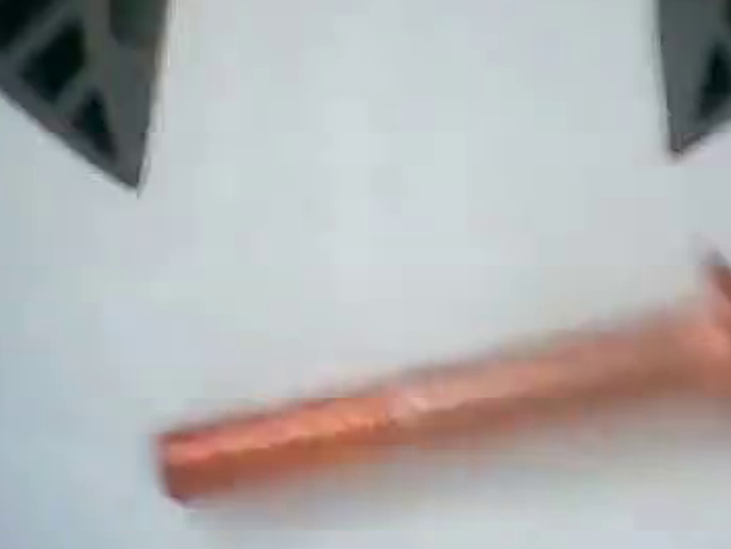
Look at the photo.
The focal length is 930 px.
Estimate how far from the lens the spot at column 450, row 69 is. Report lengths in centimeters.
Close to 23.6 centimeters.
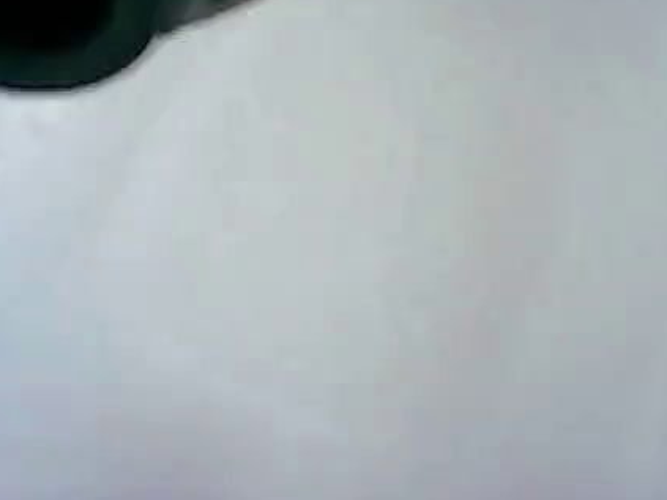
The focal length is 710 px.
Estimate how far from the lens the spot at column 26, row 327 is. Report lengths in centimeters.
Close to 21.4 centimeters.
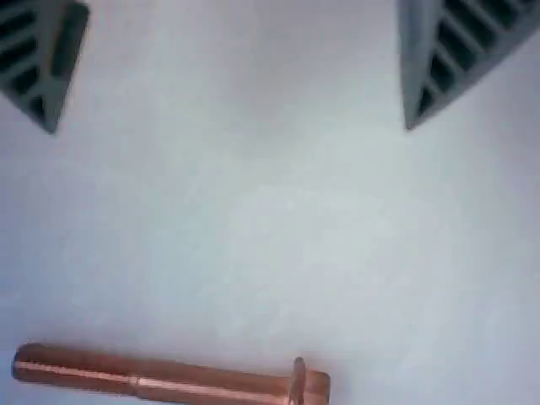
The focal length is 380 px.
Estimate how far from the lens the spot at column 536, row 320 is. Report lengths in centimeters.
Close to 16.5 centimeters.
